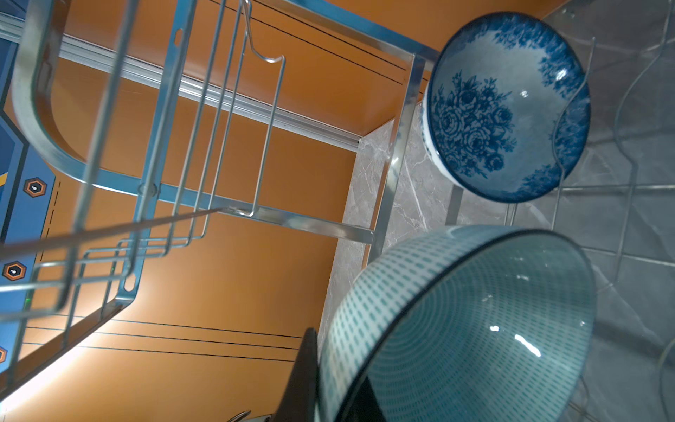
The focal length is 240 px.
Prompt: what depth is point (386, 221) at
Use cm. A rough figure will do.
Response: 22 centimeters.

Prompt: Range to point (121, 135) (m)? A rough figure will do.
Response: 0.63 meters.

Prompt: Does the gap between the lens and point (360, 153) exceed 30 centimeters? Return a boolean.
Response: True

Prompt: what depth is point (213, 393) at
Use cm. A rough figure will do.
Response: 71 centimeters.

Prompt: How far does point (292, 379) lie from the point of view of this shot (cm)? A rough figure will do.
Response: 7 centimeters.

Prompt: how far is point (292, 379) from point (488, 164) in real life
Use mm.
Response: 213 millimeters.

